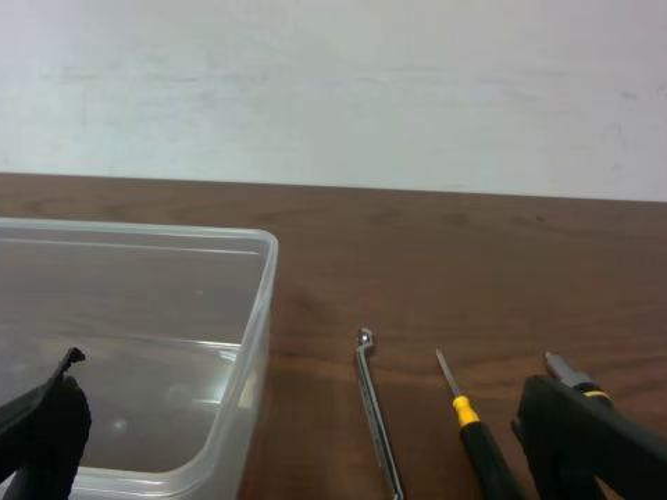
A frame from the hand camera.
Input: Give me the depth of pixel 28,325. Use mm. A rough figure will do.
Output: It's roughly 359 mm from the lens.
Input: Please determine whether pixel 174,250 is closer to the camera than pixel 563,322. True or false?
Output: true
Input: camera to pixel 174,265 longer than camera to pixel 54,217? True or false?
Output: false
